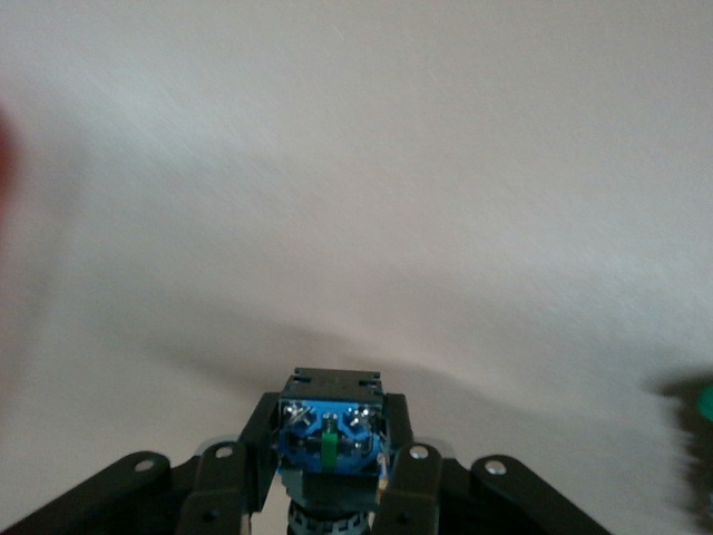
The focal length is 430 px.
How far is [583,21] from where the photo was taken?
183 mm

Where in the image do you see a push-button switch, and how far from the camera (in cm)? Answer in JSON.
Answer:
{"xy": [328, 437], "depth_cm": 13.1}

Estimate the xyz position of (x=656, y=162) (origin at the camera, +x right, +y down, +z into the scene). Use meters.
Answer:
(0.130, -0.048, 0.187)

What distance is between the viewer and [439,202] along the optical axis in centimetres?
19.5

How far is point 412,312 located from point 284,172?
0.087 metres

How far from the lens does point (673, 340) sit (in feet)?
0.639

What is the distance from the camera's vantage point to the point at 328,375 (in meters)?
0.155

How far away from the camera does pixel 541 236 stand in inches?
7.62

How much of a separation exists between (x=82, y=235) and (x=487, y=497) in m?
0.206

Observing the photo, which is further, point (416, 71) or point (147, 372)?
point (147, 372)

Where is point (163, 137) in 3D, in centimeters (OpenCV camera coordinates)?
(-9.1, -6.2, 19.9)

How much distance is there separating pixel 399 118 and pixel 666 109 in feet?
0.378

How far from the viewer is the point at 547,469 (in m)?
0.205

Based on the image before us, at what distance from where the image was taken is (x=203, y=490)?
0.094 metres

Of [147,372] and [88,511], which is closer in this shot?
[88,511]

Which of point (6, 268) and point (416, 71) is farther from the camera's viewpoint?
point (6, 268)

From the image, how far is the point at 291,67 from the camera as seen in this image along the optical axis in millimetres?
193

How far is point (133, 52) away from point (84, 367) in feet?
0.499
